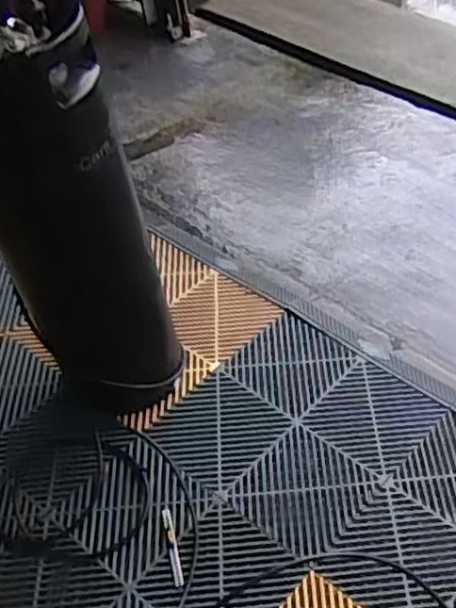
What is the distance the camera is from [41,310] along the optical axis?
1037mm

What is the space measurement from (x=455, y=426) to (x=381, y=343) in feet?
0.77

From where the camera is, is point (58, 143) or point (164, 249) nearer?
point (58, 143)

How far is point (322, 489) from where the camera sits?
40.27 inches

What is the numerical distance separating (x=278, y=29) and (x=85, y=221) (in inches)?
75.83

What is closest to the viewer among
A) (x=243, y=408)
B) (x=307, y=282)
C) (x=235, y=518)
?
(x=235, y=518)

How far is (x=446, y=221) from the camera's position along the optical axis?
154.3 centimetres

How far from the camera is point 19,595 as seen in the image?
3.174 ft

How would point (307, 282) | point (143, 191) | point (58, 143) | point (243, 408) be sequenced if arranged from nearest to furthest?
point (58, 143) → point (243, 408) → point (307, 282) → point (143, 191)

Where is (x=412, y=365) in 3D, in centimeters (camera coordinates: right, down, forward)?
(34.7, 11.4, 118.9)

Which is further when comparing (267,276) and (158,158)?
(158,158)

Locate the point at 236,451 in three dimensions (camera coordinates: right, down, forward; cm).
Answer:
(1.4, 25.4, 109.9)

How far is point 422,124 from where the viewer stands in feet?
6.46

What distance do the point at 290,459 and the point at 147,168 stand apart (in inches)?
39.63

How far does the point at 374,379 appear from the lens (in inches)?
45.96

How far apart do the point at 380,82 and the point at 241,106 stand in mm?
503

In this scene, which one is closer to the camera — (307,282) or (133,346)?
(133,346)

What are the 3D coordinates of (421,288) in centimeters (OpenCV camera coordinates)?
(41.5, -3.2, 137.0)

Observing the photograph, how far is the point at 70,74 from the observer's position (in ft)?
2.94

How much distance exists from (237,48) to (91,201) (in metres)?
1.73

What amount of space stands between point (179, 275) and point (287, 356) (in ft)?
1.05

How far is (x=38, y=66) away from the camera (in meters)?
0.81

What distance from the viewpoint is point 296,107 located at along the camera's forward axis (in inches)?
82.18
